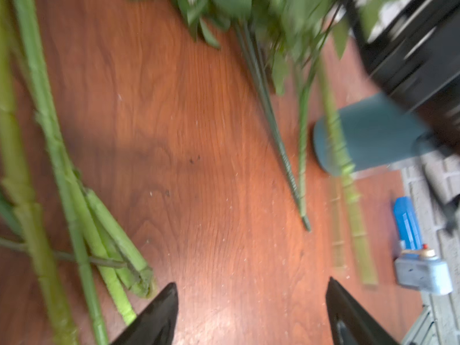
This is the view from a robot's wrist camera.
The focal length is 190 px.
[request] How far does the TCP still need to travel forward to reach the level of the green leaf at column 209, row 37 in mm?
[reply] ~190mm
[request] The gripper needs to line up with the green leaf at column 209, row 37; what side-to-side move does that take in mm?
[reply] left by 44mm
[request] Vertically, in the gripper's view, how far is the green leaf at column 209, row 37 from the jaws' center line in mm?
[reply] up by 122mm
